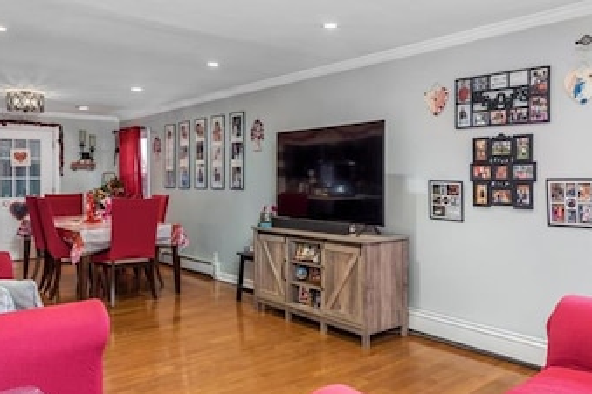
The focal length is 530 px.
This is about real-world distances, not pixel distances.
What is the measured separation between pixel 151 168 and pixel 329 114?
406 cm

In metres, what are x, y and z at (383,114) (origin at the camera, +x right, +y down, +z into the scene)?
(0.72, -0.68, 4.21)

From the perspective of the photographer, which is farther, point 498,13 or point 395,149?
point 395,149

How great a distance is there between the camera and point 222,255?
633cm

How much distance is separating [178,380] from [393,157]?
2.22 m

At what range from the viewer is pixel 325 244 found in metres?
4.09

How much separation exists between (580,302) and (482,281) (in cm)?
145

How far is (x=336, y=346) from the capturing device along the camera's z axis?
385 centimetres

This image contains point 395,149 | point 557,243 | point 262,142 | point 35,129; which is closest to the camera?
point 557,243

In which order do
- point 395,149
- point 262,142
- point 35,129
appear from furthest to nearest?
point 35,129
point 262,142
point 395,149

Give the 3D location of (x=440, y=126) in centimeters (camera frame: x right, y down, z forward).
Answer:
(107, -52, 376)

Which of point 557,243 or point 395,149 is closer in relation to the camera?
point 557,243

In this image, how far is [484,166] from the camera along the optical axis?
11.4 feet

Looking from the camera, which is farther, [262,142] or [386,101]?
[262,142]

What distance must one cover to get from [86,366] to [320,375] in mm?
1506

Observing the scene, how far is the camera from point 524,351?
3.29 meters

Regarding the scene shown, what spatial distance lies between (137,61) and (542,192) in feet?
11.4

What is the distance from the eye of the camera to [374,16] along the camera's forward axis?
10.6 ft

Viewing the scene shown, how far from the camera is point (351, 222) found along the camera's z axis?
4.23 m

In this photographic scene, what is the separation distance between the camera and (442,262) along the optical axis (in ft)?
12.5

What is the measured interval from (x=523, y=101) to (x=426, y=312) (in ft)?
5.59

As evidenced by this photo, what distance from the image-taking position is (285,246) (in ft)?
14.9

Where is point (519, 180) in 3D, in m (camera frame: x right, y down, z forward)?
(1.44, -0.11, 3.27)
